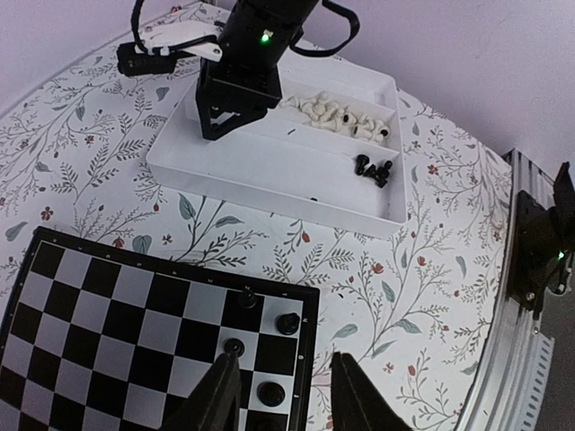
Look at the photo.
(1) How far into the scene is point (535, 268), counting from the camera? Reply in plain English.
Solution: Approximately 314 mm.
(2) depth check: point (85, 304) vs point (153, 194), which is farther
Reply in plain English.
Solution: Point (153, 194) is deeper.
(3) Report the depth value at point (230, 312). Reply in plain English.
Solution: Its depth is about 236 mm.
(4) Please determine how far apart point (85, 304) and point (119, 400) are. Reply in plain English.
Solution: About 85 mm apart.
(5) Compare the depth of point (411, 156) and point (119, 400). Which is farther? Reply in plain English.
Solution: Point (411, 156) is more distant.
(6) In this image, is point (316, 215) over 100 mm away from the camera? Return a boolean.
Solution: True
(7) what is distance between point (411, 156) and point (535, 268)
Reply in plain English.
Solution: They're about 239 mm apart.
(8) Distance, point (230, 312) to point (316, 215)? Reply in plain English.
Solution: That's roughly 123 mm.
